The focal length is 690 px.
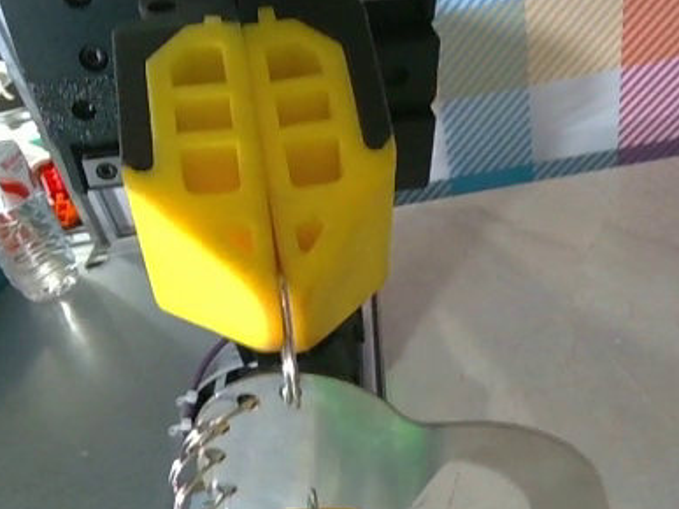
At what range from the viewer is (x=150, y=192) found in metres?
0.12

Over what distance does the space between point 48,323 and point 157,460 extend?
9.63 inches

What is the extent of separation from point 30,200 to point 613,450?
547 mm

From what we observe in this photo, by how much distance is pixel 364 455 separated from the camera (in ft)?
0.40

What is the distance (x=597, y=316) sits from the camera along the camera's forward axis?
52.1cm

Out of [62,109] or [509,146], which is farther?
[509,146]

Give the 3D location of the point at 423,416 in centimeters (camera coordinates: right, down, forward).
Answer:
(5.8, 11.3, 47.5)

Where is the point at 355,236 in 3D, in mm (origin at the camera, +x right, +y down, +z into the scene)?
(3, -3, 121)

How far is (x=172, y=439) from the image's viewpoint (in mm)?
500

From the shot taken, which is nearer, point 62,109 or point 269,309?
point 269,309

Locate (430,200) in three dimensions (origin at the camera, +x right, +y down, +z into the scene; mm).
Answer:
(100, -58, 770)

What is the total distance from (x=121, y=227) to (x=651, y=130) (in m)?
0.57

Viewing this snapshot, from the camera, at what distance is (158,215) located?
0.12 meters

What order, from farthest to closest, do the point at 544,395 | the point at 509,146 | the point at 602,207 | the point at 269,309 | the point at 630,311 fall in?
1. the point at 509,146
2. the point at 602,207
3. the point at 630,311
4. the point at 544,395
5. the point at 269,309

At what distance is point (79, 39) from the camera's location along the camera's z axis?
0.15m

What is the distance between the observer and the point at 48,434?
52.9 cm

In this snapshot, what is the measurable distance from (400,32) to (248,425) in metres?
0.11

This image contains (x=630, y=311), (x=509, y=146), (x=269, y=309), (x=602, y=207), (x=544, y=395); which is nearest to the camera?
(x=269, y=309)

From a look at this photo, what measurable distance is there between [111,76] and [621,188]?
0.58 meters

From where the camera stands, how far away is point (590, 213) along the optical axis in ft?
2.07

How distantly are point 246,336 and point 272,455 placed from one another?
0.070 ft

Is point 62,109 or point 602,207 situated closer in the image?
point 62,109

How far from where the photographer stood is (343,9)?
143 mm
